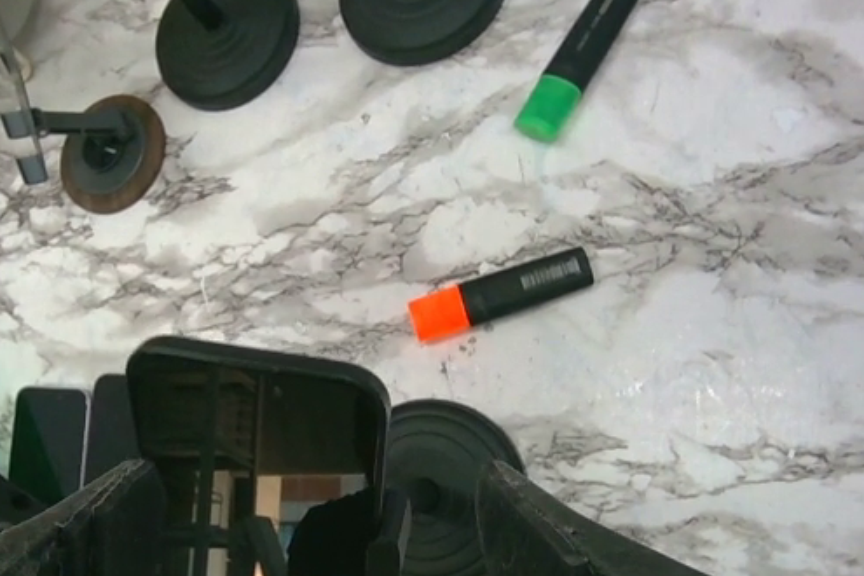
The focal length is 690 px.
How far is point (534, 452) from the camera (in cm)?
39.1
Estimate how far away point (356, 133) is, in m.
0.46
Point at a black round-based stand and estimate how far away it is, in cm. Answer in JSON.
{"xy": [412, 14], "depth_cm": 43.3}
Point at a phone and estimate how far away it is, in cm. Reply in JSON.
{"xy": [51, 416], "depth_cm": 50.0}
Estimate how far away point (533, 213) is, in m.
0.41
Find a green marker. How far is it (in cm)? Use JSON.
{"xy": [594, 32], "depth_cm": 39.5}
